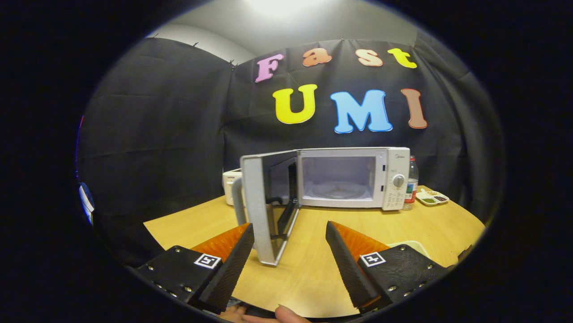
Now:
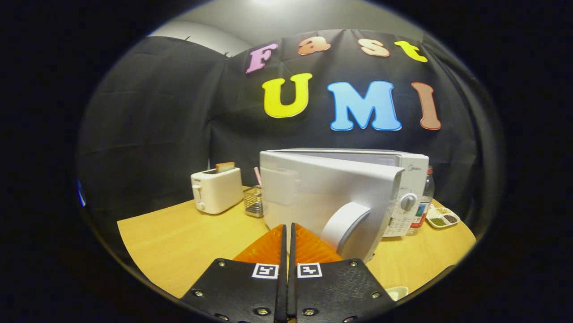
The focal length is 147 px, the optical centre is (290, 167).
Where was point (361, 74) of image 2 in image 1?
[358, 83]
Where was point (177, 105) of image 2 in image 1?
[191, 111]
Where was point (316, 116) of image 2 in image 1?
[321, 121]
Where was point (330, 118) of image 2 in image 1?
[334, 123]
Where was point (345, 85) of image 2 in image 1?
[345, 94]
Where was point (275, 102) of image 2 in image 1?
[286, 110]
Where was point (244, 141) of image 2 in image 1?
[258, 145]
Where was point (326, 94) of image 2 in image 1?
[329, 102]
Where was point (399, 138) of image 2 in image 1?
[391, 137]
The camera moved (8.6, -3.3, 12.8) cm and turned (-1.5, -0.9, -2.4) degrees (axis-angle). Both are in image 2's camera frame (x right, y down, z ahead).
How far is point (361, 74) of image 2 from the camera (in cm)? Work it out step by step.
In image 1: (358, 83)
Lens distortion: too large to triangulate
Depth ≈ 53.7 cm
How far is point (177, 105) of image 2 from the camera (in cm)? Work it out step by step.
In image 1: (191, 111)
Lens distortion: too large to triangulate
Depth ≈ 65.7 cm
